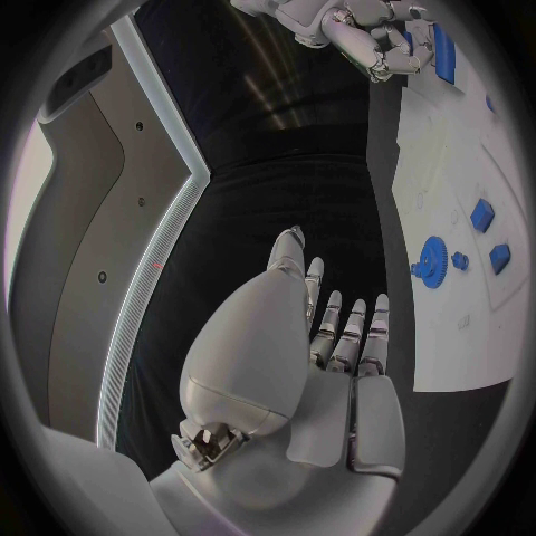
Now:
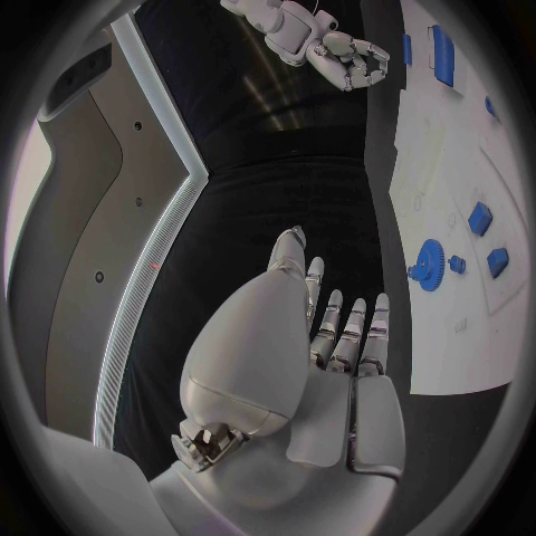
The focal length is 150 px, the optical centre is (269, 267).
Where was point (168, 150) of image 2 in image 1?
[169, 150]
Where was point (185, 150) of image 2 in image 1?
[187, 149]
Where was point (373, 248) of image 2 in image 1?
[376, 246]
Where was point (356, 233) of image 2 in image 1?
[359, 232]
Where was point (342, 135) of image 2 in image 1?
[344, 133]
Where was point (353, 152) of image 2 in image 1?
[355, 150]
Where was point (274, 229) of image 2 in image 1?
[276, 227]
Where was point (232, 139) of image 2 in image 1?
[234, 138]
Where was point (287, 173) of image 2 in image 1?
[289, 172]
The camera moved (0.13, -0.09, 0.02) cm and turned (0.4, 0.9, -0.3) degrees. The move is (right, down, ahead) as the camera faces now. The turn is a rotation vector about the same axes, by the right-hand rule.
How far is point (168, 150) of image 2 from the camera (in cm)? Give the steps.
In image 1: (169, 150)
Lens distortion: too large to triangulate
Depth by eye ≈ 107.4 cm
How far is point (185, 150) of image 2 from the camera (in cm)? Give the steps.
In image 1: (187, 149)
Lens distortion: too large to triangulate
Depth by eye ≈ 118.9 cm
